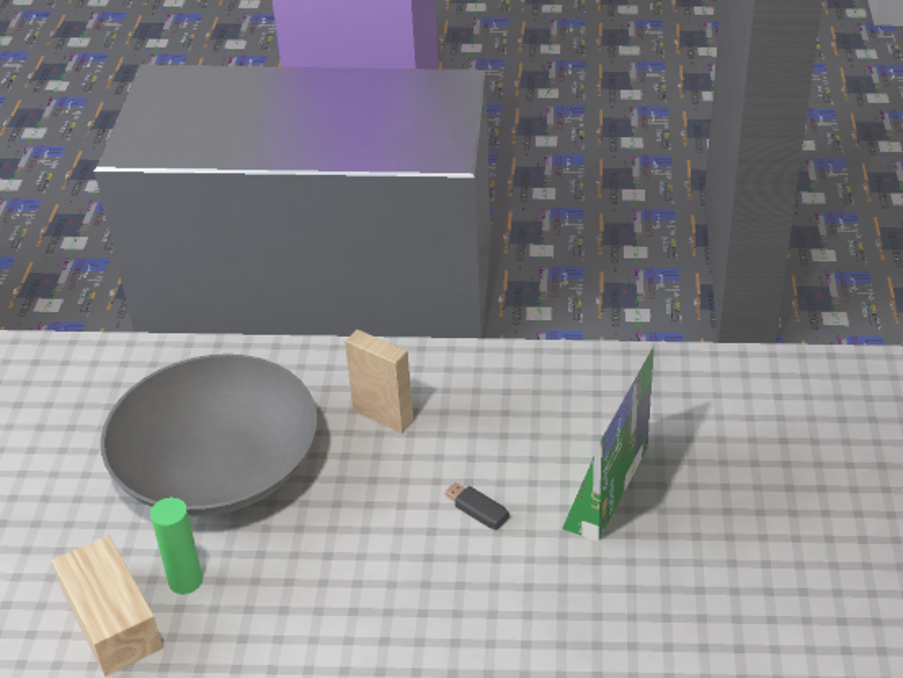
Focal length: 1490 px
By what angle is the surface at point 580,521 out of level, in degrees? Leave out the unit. 90
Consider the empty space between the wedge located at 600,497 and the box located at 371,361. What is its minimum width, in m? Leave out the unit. 0.15
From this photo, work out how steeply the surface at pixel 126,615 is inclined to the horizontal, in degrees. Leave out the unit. 0
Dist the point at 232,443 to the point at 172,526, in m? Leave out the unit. 0.16
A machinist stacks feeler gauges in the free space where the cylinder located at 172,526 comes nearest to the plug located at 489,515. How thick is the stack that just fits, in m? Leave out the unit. 0.18
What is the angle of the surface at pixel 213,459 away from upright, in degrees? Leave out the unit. 90
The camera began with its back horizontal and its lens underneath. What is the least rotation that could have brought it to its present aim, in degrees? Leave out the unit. 47
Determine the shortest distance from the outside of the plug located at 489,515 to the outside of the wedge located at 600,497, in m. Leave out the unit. 0.04
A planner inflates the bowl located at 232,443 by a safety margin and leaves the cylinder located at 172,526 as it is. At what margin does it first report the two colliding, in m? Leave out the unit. 0.02
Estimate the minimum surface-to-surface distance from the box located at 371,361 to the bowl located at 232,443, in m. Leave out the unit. 0.03
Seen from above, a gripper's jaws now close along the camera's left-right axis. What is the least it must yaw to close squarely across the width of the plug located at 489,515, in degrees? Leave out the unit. 47
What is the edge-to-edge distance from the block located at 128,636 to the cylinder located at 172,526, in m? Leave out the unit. 0.02
